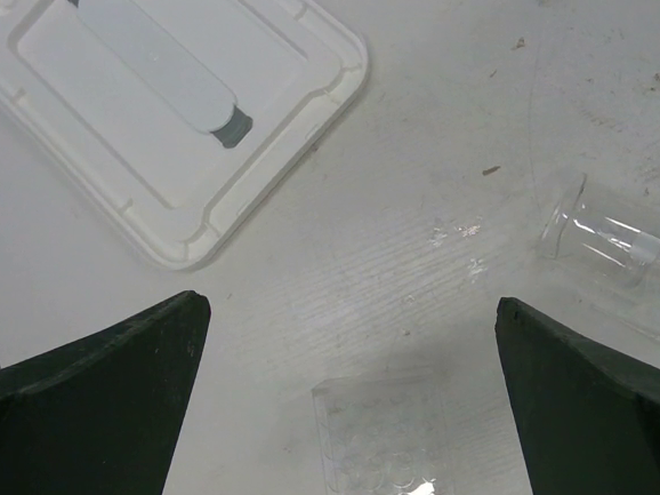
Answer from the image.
If the gripper visits the lid at pixel [175, 74] and then comes home, is the outward part of the trip rightward as seen from the wrist camera?
no
With pixel x growing to the right, is the lid at pixel [175, 74]'s x-coordinate larger or smaller than the gripper's in the camera image?
smaller
